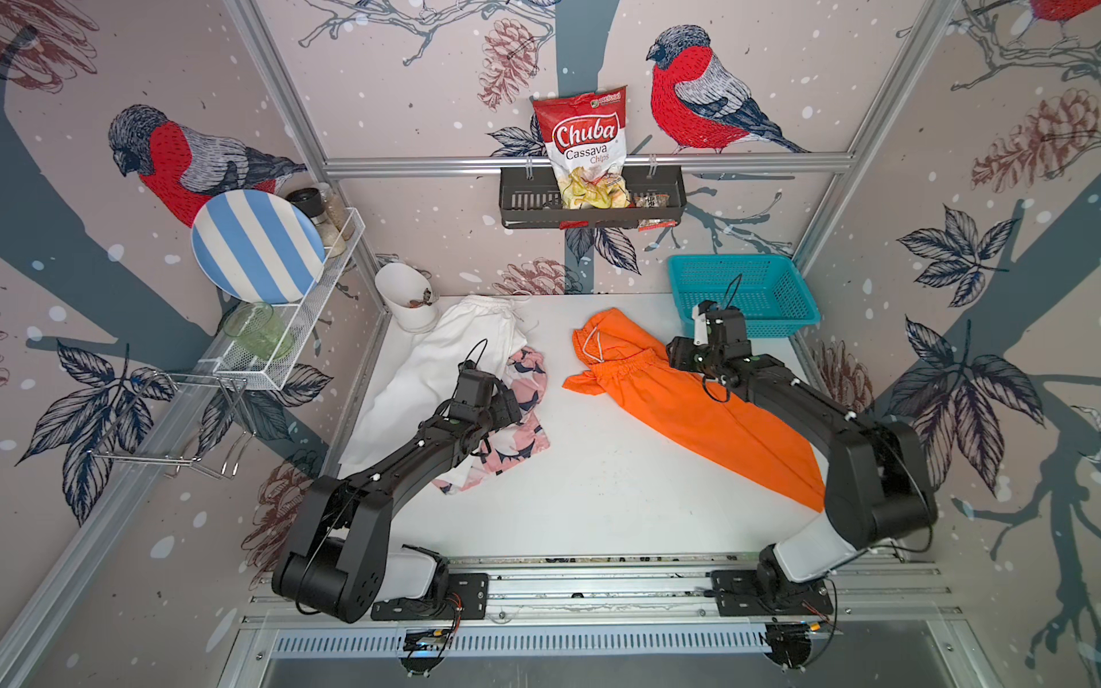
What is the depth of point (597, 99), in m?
0.797
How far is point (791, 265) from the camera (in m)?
1.173
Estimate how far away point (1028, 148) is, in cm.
60.7
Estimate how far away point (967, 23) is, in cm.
69.7
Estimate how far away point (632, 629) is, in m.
0.722
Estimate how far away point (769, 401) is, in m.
0.614
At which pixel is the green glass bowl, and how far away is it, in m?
(255, 325), 0.704 m
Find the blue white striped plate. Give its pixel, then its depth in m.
(257, 246), 0.737 m
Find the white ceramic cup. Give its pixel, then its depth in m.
(403, 289), 1.116 m
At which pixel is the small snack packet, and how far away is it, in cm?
(643, 200), 92.4 cm
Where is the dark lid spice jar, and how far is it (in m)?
(312, 200), 0.804 m
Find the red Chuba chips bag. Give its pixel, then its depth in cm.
(584, 135), 81.0 cm
